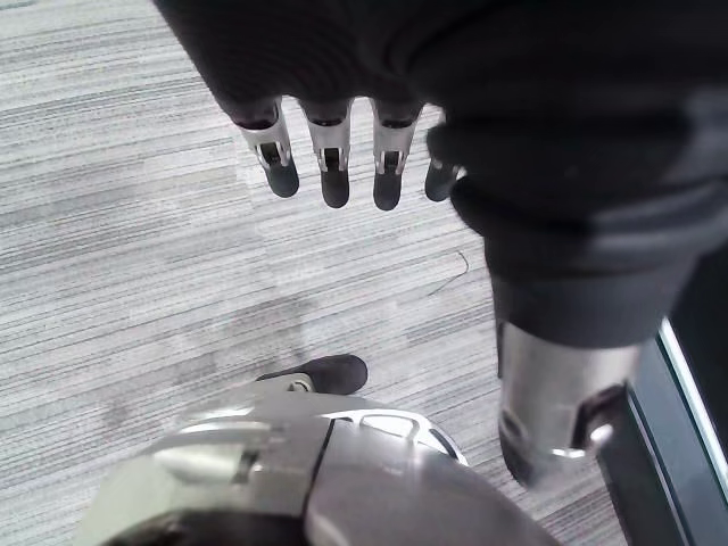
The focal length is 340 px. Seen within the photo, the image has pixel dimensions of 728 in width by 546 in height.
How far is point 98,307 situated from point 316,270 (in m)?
0.354

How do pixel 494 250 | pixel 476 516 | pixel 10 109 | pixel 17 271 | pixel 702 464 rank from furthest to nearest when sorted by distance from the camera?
pixel 10 109, pixel 17 271, pixel 702 464, pixel 476 516, pixel 494 250

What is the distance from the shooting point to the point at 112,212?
0.594m

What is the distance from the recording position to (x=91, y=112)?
626 mm

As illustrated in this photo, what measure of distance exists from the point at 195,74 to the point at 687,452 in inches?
41.22

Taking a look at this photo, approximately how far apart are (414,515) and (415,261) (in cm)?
57.3

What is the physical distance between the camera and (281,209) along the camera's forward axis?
0.641 m

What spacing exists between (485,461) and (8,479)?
0.731m

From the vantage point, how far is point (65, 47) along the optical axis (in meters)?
0.647

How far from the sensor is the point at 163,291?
0.579m

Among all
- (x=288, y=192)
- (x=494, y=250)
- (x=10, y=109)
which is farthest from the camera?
(x=10, y=109)

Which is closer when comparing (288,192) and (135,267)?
(288,192)

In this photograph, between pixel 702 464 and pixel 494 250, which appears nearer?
pixel 494 250

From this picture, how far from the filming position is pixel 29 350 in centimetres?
53.0

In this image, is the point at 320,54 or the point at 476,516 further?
the point at 476,516

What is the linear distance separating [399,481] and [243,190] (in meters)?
0.630

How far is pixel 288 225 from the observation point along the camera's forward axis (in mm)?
636

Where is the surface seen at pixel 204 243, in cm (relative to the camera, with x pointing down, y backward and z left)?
(-6.9, -60.6, 29.8)

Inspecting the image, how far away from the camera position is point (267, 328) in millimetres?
591

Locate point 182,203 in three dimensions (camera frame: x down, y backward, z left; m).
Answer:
(-0.143, -0.615, 0.341)

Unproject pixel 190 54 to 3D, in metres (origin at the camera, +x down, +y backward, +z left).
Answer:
(-0.056, -0.084, 0.044)

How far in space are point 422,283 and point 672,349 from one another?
395 millimetres

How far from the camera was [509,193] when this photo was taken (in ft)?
0.194
